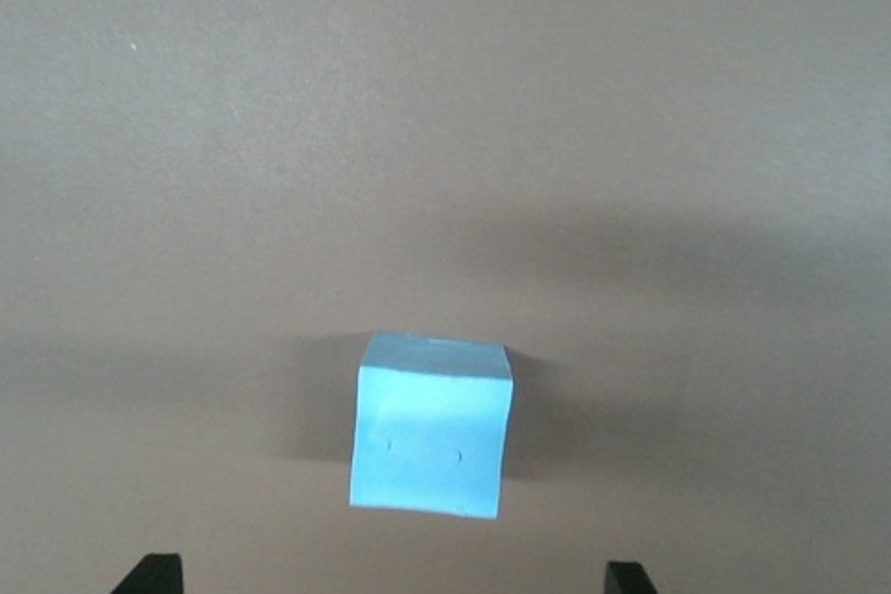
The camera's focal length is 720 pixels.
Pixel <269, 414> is 0 cm above the work surface.
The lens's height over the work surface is 33 cm.
